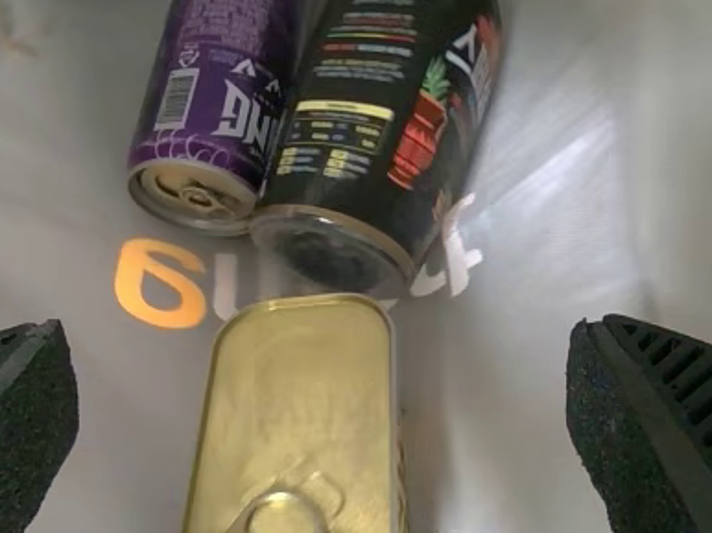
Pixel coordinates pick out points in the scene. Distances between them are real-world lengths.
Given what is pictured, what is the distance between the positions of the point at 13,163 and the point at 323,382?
20.0cm

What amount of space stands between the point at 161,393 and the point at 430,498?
4.17 inches

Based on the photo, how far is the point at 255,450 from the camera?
20.0 cm

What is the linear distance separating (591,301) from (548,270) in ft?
0.07

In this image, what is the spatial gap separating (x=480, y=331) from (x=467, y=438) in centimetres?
4.1

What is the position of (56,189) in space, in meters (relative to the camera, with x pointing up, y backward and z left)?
(0.033, -0.314, 0.128)

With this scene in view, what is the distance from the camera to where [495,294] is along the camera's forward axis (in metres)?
0.28

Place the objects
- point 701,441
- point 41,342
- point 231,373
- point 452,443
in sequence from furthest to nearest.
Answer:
point 452,443, point 231,373, point 41,342, point 701,441

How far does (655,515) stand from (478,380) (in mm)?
184

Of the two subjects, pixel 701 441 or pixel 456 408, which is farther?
pixel 456 408

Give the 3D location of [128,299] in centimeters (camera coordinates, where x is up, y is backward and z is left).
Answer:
(-1.3, -28.6, 8.9)

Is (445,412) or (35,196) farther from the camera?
(35,196)

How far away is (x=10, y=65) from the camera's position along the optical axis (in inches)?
13.70

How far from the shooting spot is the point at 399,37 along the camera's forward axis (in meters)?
0.25

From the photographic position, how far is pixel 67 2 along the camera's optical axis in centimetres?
35.8

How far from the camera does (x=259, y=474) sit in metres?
0.20

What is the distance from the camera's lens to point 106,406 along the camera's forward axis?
270 millimetres

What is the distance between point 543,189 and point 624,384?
8.31 inches

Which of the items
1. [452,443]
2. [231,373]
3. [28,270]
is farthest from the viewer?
[28,270]

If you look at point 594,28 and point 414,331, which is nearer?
point 414,331

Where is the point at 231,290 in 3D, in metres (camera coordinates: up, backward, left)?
(-0.009, -0.283, 0.048)

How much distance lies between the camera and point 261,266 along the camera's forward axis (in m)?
0.29

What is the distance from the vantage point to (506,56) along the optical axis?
12.80 inches
